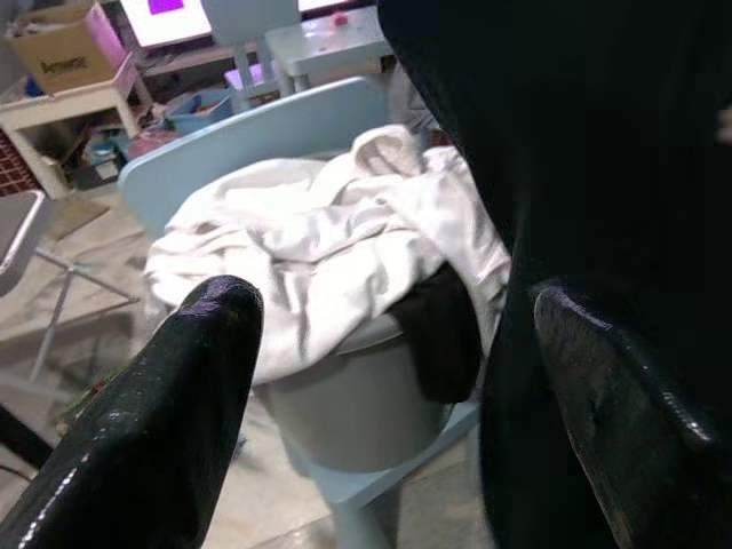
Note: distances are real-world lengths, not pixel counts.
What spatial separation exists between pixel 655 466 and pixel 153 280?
43.8 centimetres

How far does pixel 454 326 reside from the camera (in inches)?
14.06

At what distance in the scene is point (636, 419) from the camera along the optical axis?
0.066 m

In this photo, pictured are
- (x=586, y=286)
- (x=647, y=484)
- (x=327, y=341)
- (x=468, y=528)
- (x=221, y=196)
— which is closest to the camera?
(x=647, y=484)

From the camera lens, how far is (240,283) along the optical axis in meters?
0.093

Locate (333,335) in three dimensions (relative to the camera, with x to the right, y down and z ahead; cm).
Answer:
(-2.7, 4.6, 33.8)

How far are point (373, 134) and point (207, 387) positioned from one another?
45.9cm

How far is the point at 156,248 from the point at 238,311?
421 millimetres

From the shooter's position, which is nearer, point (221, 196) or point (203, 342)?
point (203, 342)

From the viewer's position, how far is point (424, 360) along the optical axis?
36.6cm

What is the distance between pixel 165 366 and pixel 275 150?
57.0 centimetres

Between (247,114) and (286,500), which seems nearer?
(247,114)

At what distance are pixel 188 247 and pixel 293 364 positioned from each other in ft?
0.605

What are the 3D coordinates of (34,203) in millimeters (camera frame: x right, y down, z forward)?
(-774, -159, 1070)

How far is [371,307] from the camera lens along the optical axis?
14.01 inches

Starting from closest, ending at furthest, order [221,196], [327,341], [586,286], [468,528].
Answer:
[586,286]
[327,341]
[221,196]
[468,528]

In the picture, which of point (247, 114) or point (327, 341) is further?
point (247, 114)

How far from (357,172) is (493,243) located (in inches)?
7.97

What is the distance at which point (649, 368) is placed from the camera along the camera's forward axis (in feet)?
0.213

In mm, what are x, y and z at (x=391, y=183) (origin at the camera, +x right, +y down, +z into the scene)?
(22, -89, 467)

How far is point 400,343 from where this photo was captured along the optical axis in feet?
1.299

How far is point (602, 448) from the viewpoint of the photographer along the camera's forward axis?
0.075 metres

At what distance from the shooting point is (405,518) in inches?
33.35
